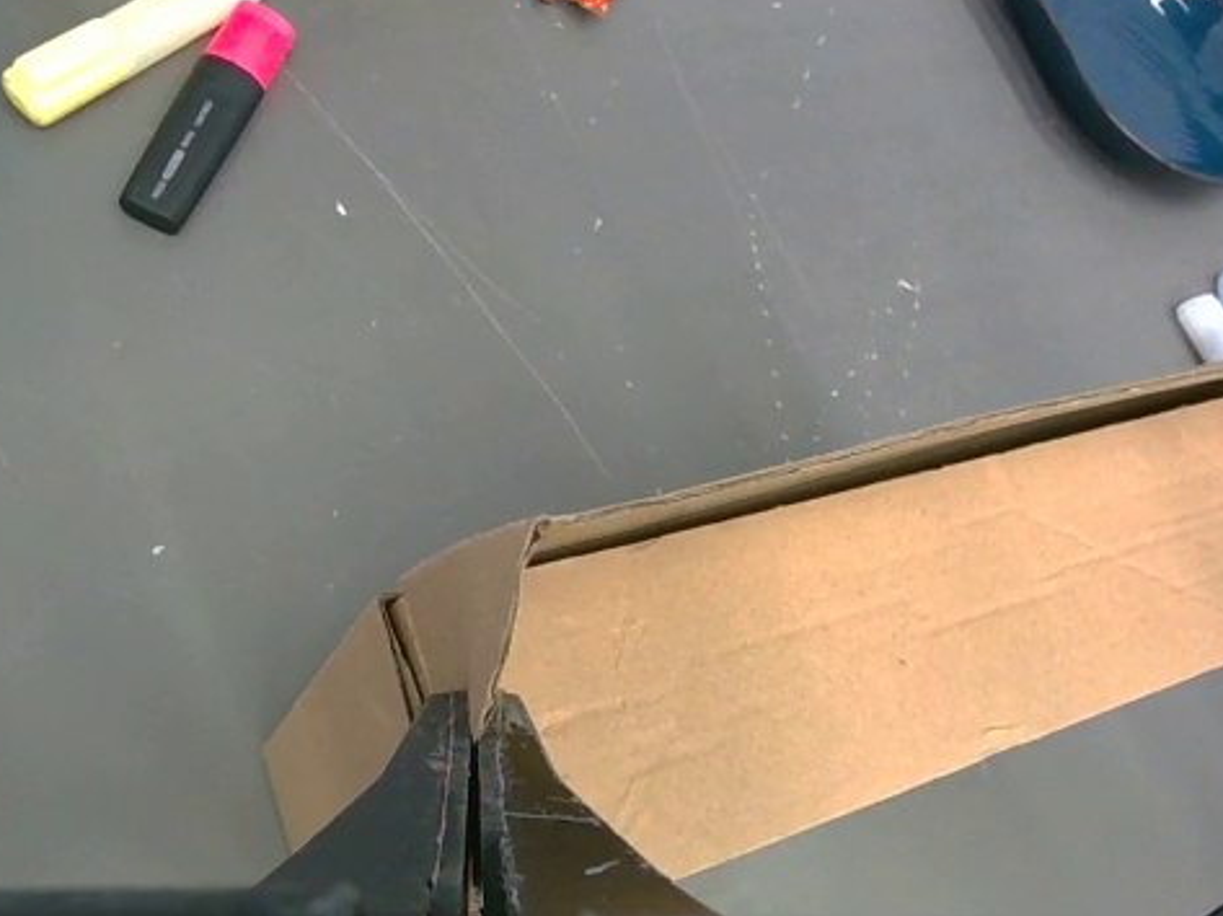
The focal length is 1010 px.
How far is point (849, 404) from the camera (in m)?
0.453
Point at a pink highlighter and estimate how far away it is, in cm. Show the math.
Location: (236, 71)
Endpoints: (178, 99), (238, 135)
Size in the image = √((238 - 178)² + (135 - 99)²) = 70 px
Physical size ≈ 2.5 cm
Depth = focal length · physical size / size in the image = 1010 · 2.5 / 70 = 36.1 cm
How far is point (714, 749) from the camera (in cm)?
18.1
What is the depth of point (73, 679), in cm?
32.7
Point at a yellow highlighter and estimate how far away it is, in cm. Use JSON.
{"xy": [53, 81], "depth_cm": 36.7}
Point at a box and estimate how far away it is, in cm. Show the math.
Location: (748, 658)
Endpoints: (755, 473), (835, 819)
Size in the image = √((835 - 755)² + (819 - 473)²) = 355 px
Physical size ≈ 6.6 cm
Depth = focal length · physical size / size in the image = 1010 · 6.6 / 355 = 18.8 cm
